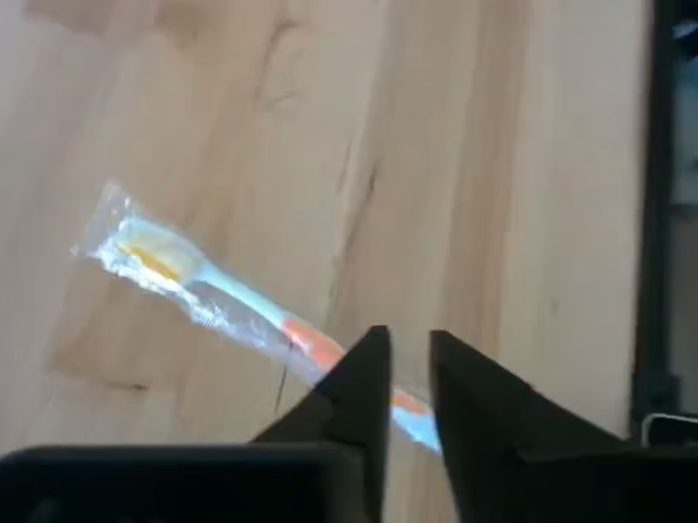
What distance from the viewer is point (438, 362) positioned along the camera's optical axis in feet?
0.296

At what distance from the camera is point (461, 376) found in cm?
8.0

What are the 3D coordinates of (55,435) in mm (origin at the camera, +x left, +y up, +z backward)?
(110, -65, -179)

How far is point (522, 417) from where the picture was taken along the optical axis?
0.064 m

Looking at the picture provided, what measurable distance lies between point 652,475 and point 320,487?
25 mm

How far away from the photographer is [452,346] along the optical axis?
0.311ft

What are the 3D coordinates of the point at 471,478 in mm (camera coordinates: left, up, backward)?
(-20, -35, -75)

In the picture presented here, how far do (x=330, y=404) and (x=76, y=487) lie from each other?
38 mm

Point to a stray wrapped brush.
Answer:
(240, 302)

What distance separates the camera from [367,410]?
68mm

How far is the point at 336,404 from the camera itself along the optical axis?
0.225 ft

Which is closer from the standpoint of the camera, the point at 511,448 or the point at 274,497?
the point at 274,497

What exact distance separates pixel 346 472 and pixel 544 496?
26 mm

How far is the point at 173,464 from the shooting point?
35 mm

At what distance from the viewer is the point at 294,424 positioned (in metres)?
0.063
